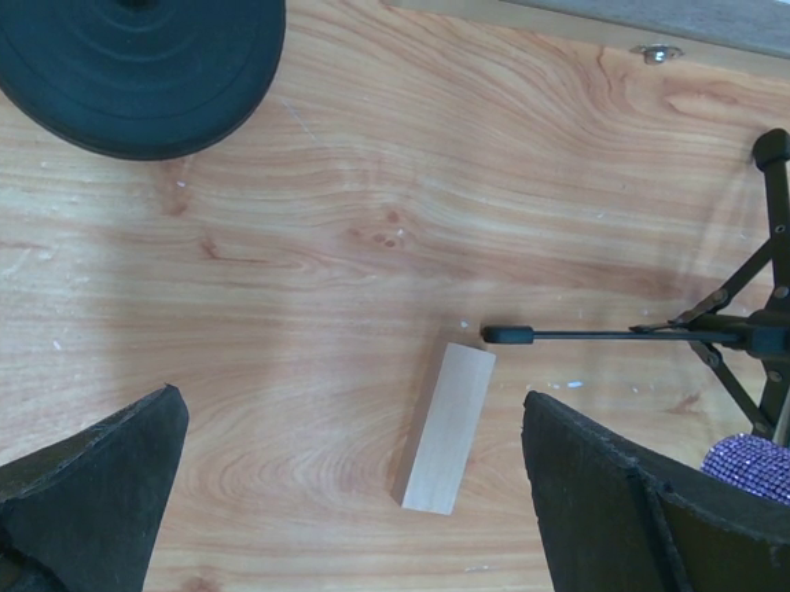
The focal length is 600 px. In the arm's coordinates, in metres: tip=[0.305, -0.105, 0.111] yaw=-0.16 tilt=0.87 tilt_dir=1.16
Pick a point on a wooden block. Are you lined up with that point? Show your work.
Wooden block: pixel (440, 440)
Where the gripper would land if lowered vertically: (277, 363)
Error right in the image: about 0.070 m
Error up in the image: about -0.034 m
Image right, in the arm's axes = (cos(yaw), sin(yaw)) = (cos(-0.16), sin(-0.16)) = (0.987, -0.159)
Image up, in the arm's axes = (-sin(yaw), cos(yaw)) = (0.159, 0.987)
Move = error right * image right + error up * image up = 0.070 * (0.987, -0.159) + (-0.034) * (0.159, 0.987) = (0.064, -0.045) m
Target = tip + move = (0.305, -0.105) + (0.064, -0.045) = (0.369, -0.150) m
Distance to move = sqrt(0.064^2 + (-0.045)^2) = 0.078 m
Lined up (within 0.02 m)? 0.078 >= 0.02, so no
